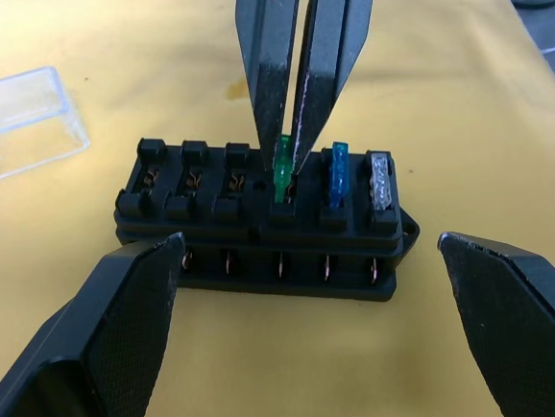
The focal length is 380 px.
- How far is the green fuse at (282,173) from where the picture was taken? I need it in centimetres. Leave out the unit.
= 10.5
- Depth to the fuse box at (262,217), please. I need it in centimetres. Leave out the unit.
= 10.9
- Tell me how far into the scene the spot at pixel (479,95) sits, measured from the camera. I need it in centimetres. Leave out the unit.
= 17.8
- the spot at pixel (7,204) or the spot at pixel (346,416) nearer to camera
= spot at pixel (346,416)
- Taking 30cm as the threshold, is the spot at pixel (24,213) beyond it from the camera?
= No
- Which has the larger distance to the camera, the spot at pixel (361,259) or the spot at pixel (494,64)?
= spot at pixel (494,64)
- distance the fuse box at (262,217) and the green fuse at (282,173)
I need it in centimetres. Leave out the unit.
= 1.4
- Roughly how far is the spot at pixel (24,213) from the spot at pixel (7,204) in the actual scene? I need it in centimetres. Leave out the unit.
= 1.0
